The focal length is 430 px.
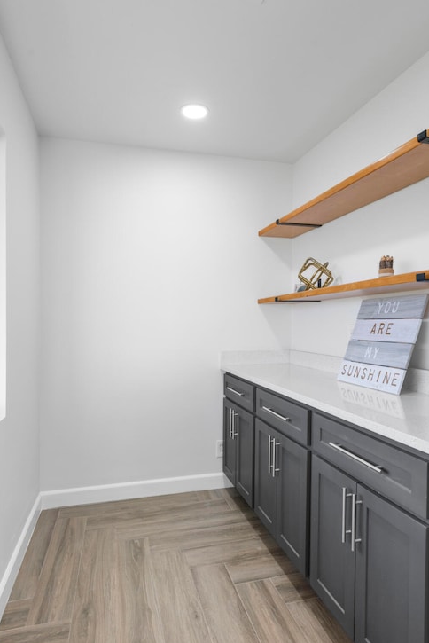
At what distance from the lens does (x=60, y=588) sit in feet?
6.39

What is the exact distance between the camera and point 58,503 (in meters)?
2.84

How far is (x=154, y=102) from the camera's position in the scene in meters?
2.50

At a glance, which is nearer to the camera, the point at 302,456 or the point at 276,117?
the point at 302,456

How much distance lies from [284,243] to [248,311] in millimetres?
605

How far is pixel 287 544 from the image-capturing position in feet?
6.57

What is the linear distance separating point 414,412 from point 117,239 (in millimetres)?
2215

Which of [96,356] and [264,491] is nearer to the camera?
[264,491]

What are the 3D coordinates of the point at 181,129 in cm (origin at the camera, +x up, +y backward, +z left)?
(120, -281, 21)

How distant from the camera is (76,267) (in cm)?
294

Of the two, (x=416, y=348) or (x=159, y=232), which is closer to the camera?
(x=416, y=348)

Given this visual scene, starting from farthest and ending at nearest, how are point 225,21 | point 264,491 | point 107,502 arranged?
point 107,502 → point 264,491 → point 225,21

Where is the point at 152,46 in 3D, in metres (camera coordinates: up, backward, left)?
(1.22, -2.04, 0.28)

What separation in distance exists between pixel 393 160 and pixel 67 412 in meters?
2.40

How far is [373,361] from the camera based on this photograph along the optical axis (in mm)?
2175

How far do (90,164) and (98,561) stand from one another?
96.5 inches

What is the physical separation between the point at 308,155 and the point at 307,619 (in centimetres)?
283

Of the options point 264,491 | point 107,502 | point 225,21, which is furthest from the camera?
point 107,502

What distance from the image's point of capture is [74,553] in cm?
225

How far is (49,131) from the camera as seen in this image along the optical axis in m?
2.86

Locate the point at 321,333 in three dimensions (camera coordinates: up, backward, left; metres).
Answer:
(-0.08, -2.92, -0.72)

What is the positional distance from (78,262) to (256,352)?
142cm

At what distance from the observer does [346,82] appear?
229cm
